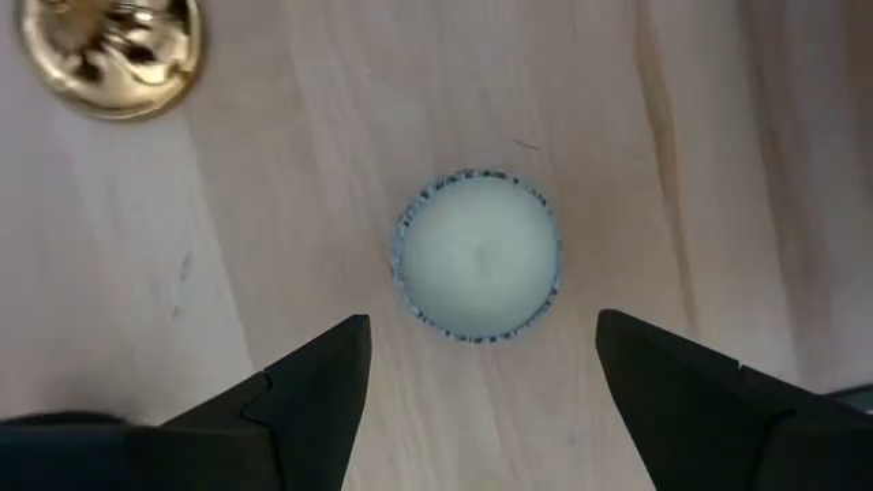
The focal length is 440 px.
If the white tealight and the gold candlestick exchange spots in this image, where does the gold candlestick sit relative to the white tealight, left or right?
Right.
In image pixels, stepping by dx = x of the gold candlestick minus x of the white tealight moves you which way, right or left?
Left.
